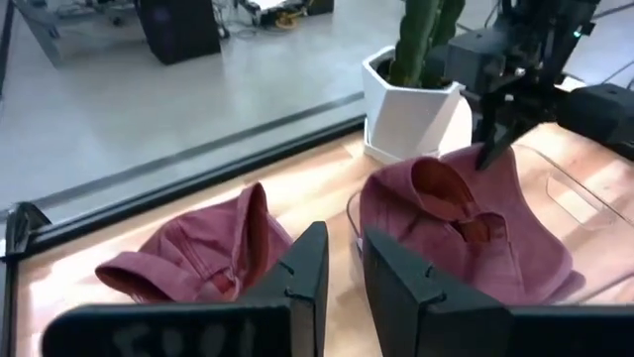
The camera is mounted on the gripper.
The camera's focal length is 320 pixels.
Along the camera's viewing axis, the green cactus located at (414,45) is 395 mm out.
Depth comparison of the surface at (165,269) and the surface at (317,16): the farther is the surface at (317,16).
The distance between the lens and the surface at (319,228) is 101 mm.
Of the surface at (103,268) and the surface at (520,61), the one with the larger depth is the surface at (103,268).
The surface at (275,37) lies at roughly 2936 mm from the camera.
